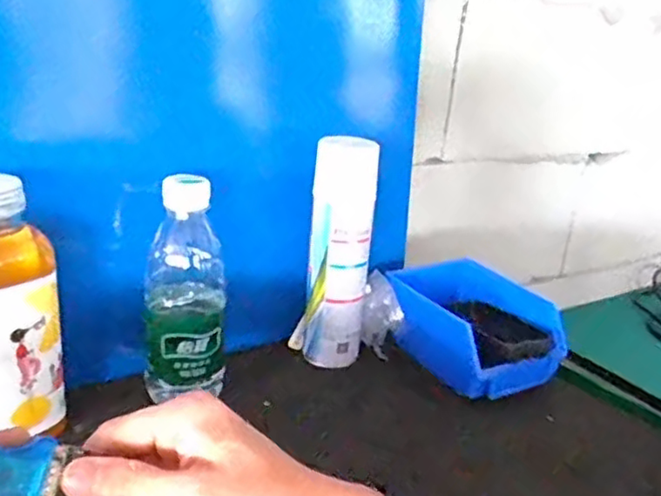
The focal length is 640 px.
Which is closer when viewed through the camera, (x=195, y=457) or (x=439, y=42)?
(x=195, y=457)

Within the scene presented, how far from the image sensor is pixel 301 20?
0.822 metres

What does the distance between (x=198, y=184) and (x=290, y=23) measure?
0.456 m

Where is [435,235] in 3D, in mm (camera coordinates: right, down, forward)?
(153, -18, 929)

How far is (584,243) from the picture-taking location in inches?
39.91

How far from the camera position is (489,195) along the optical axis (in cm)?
87.6

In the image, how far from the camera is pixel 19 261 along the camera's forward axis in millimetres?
399

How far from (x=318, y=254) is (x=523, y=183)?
1.457 ft

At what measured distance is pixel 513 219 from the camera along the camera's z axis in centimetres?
91.6

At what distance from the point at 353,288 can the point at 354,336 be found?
51 mm

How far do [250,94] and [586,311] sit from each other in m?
0.610

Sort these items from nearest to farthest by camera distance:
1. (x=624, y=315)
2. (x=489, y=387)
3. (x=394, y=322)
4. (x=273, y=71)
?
(x=489, y=387)
(x=394, y=322)
(x=273, y=71)
(x=624, y=315)

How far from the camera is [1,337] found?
1.309ft

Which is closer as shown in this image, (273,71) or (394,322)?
(394,322)

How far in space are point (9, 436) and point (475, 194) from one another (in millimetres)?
694

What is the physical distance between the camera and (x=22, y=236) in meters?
0.405

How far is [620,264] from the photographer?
1072mm

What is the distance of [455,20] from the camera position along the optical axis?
2.379ft

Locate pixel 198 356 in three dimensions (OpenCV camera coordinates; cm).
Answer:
(-9.7, 8.0, 47.5)

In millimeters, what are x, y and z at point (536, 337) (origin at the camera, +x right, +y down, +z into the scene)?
(183, 80, 567)

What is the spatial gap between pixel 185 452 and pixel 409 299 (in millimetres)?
299

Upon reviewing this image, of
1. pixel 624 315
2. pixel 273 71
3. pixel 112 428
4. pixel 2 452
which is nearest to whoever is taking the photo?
pixel 2 452

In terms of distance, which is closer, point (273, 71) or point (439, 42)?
point (439, 42)
